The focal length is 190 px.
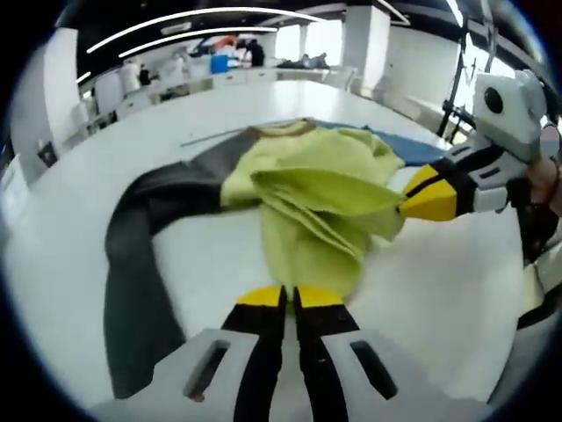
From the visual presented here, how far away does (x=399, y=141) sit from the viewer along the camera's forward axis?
1.099 ft

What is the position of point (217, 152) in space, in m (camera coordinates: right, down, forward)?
(-0.101, -0.079, 0.249)

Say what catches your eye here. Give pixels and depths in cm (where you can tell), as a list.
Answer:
- white table [440, 290]
- thin pale strip [219, 135]: 30.1 cm
- dark grey sleeve [131, 255]: 11.7 cm

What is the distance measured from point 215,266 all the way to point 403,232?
0.583ft

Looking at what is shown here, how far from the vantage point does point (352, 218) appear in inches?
5.54

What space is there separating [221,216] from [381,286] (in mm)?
154

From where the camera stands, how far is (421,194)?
0.375 feet

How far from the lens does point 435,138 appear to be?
1.438 feet

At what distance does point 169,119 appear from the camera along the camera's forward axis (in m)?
0.399

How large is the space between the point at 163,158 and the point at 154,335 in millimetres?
259

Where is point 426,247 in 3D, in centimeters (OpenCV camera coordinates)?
(14.2, 4.1, 14.9)

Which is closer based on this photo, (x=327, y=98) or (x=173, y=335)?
(x=173, y=335)

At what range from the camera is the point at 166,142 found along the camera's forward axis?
0.951 ft

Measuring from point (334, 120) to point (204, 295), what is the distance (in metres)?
0.415

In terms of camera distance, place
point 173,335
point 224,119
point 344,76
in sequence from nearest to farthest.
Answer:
point 173,335 → point 224,119 → point 344,76

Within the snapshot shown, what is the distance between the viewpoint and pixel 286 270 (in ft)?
0.421

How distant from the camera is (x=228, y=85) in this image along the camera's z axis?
172.3 cm

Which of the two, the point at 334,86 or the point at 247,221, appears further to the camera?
the point at 334,86
